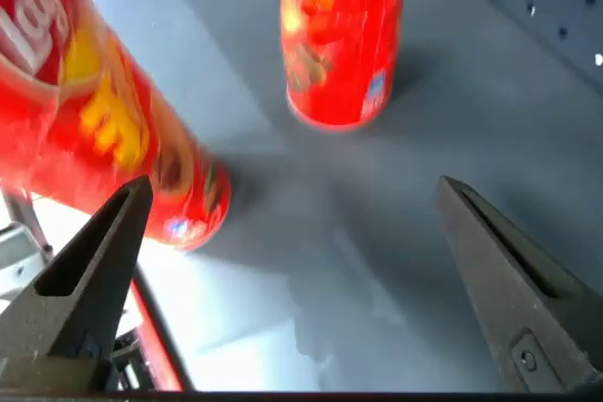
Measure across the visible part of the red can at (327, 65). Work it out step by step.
Real span ≈ 5.6 cm
Edge pixels: (285, 65), (394, 65)
Span in the image = 394 − 285 = 109 px
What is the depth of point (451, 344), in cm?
19.2
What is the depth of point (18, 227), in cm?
37.9
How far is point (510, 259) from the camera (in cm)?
8.5
